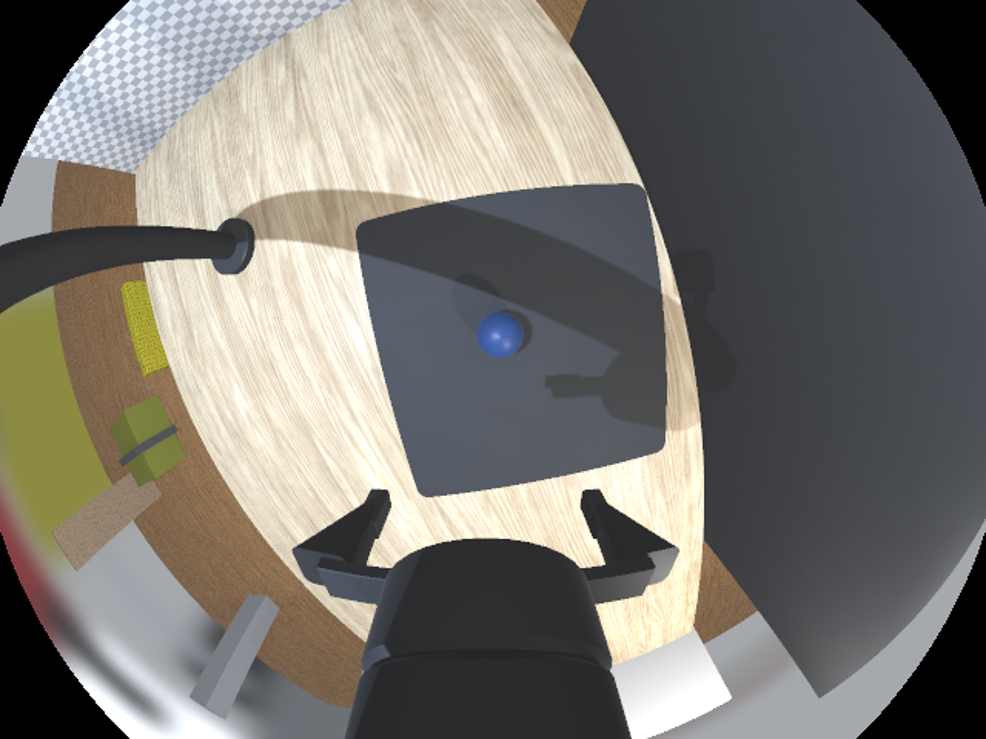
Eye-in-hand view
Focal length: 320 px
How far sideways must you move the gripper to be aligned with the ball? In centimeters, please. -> 1.6 to the right
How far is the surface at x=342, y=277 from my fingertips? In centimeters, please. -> 36.8
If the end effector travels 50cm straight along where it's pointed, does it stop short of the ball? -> no
